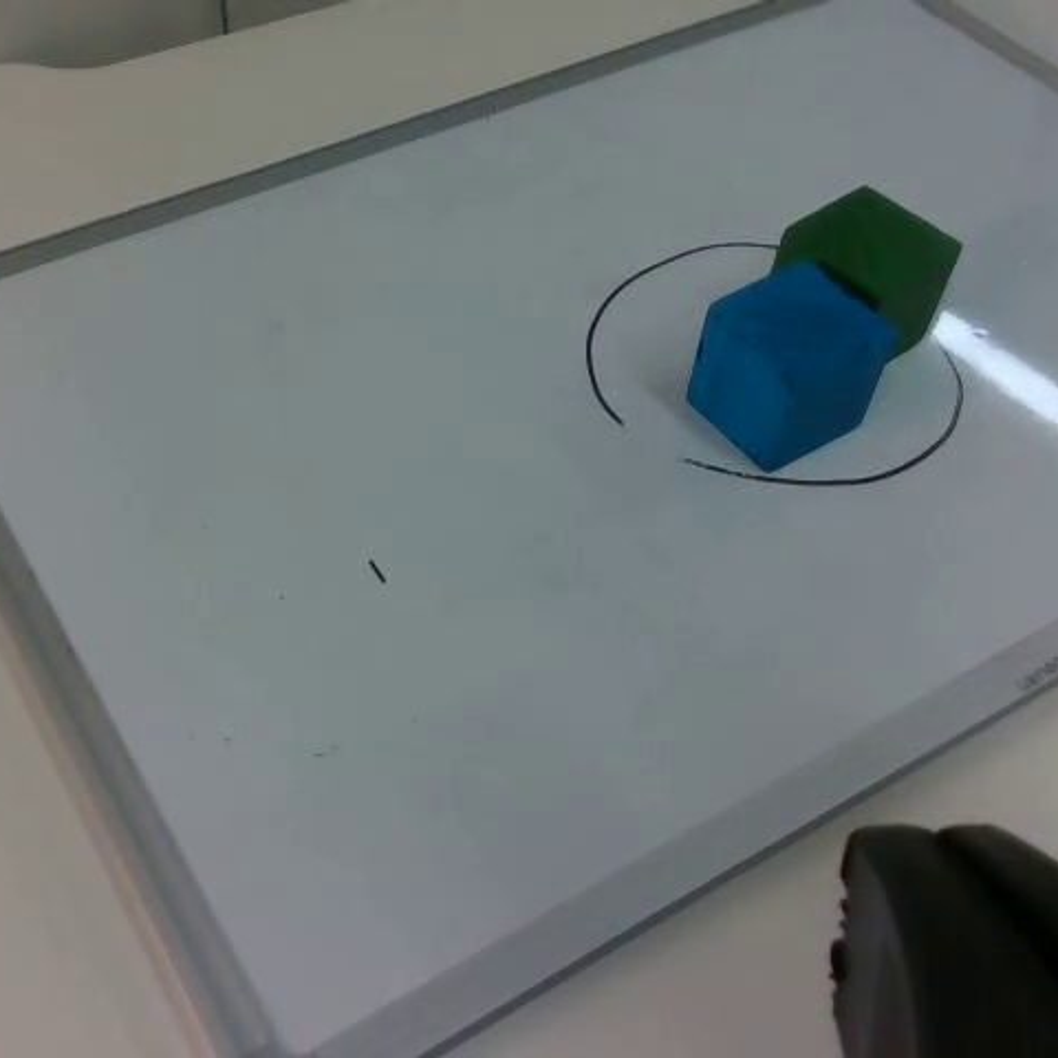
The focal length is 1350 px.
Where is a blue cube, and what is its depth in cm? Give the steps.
Location: (796, 351)
Edge pixels: (725, 433), (850, 293)
Size in pixels = √((850 − 725)² + (433 − 293)²) = 188 px
Physical size ≈ 6.6 cm
Distance = focal length × physical size / size in pixels = 1350 × 6.6 / 188 = 47.4 cm
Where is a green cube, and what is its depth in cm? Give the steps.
Location: (865, 241)
Edge pixels: (809, 217), (937, 303)
Size in pixels = √((937 − 809)² + (303 − 217)²) = 154 px
Physical size ≈ 6.0 cm
Distance = focal length × physical size / size in pixels = 1350 × 6.0 / 154 = 52.6 cm
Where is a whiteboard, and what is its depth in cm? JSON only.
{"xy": [439, 677], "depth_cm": 45.2}
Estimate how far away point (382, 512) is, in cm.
50.0
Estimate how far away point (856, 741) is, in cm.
43.9
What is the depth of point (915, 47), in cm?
71.3
